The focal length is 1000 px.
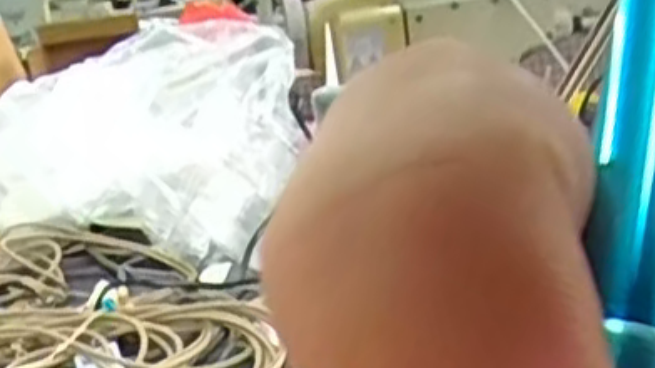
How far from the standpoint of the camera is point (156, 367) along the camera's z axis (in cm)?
63.2

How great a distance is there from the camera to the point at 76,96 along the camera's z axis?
1.001 m

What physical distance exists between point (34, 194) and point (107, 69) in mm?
147

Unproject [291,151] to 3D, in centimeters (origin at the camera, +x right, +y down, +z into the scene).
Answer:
(-3.1, -2.8, 87.2)

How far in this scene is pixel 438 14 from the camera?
1163 millimetres

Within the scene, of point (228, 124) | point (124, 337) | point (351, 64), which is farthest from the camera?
point (351, 64)

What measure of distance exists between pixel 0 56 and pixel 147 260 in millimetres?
1341

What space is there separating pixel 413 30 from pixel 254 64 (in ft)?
0.874

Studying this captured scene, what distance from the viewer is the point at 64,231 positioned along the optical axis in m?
0.900

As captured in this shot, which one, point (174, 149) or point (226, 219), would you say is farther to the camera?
point (174, 149)

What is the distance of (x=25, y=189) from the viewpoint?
0.992 m

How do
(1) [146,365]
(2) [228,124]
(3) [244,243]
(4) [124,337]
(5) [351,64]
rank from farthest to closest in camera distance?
(5) [351,64]
(2) [228,124]
(3) [244,243]
(4) [124,337]
(1) [146,365]

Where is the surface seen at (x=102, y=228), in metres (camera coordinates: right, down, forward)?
(-0.207, 0.041, 0.913)

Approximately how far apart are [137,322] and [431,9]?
607 mm

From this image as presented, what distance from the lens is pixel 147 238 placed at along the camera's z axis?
0.877 m

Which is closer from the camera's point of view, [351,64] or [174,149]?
[174,149]

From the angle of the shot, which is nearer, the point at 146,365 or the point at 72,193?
the point at 146,365

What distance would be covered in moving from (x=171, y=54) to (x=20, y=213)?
220 millimetres

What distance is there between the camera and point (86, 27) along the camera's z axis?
6.755ft

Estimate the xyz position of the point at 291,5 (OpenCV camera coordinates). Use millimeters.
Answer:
(-43, -214, 1211)

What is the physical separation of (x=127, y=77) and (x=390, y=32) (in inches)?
13.57

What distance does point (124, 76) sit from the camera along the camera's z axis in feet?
3.291

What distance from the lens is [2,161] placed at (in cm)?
98.8
